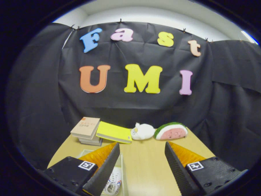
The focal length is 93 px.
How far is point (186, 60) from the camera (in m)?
0.82
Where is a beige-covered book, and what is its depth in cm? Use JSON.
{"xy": [85, 127], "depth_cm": 53.5}
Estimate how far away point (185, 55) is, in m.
0.79
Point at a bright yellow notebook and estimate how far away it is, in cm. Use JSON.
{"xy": [113, 132], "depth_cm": 60.9}
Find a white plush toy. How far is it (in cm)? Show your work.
Location: (142, 131)
Endpoints: (130, 131), (155, 131)
Apparent size = 155 − 130 = 25 px
True size ≈ 18.7 cm
Distance from the camera = focal length × true size / apparent size = 93 × 18.7 / 25 = 69.6 cm
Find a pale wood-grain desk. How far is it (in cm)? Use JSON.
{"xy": [144, 169], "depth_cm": 38.6}
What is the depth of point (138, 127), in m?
0.69
